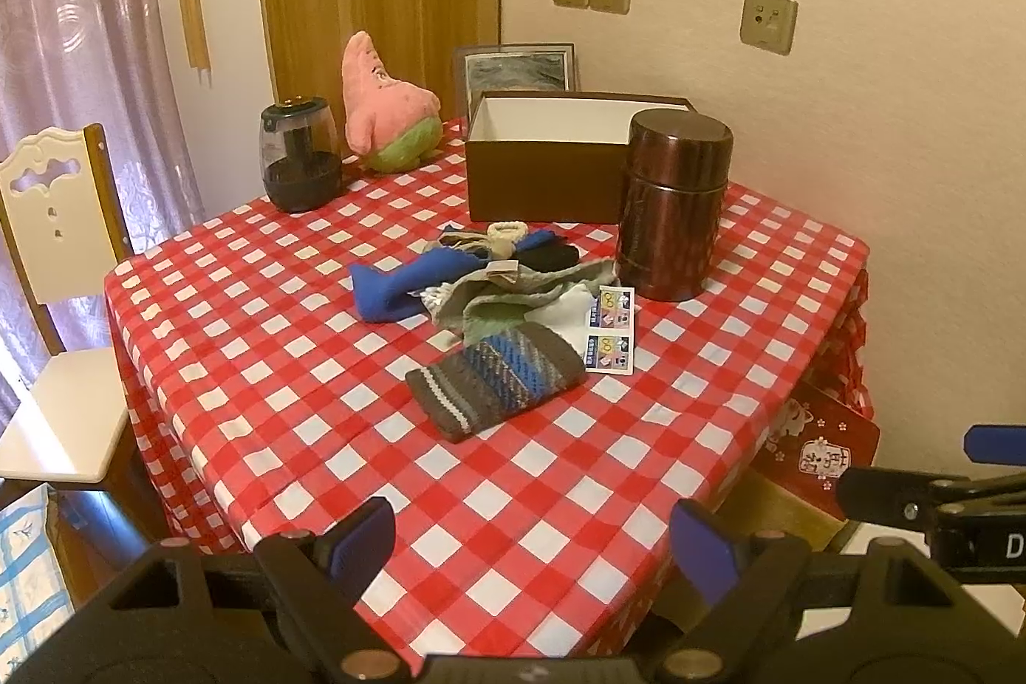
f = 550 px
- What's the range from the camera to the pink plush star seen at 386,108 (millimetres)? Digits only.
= 764
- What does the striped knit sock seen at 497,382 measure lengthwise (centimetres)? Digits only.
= 14.6
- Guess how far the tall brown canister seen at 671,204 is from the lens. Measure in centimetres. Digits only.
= 52.2
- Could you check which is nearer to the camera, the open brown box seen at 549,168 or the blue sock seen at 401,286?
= blue sock
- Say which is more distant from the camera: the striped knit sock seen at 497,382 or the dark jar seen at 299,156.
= dark jar
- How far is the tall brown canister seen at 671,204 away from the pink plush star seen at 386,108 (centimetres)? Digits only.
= 50.1
